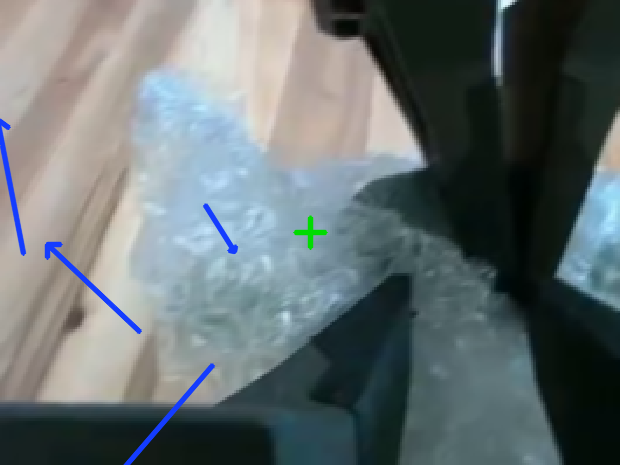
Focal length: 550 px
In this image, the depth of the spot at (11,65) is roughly 25.8 cm.
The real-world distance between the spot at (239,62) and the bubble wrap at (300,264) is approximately 16.4 cm.
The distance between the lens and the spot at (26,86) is 25.2 cm.
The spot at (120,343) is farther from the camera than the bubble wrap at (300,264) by 5.8 cm.
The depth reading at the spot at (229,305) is 14.1 cm.
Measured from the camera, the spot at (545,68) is 9.9 cm away.
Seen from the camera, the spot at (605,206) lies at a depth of 12.9 cm.
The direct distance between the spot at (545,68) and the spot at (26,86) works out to 22.6 cm.
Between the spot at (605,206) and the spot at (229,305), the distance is 9.7 cm.
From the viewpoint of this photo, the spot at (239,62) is 27.0 cm away.
